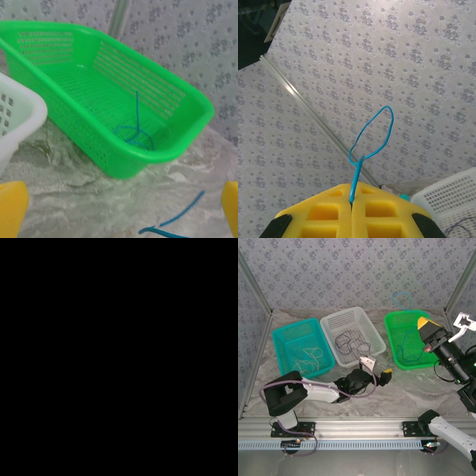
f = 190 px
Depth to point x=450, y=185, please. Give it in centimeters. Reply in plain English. Looks like 64.7 centimetres.
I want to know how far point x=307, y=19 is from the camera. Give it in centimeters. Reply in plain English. Maybe 73.3 centimetres.
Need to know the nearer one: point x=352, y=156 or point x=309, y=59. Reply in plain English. Point x=309, y=59 is the nearer one.
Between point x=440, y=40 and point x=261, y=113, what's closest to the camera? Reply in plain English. point x=440, y=40
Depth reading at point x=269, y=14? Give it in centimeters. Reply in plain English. I'd say 306.5 centimetres.
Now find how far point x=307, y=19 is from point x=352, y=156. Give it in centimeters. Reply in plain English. Best guess: 72.1 centimetres.
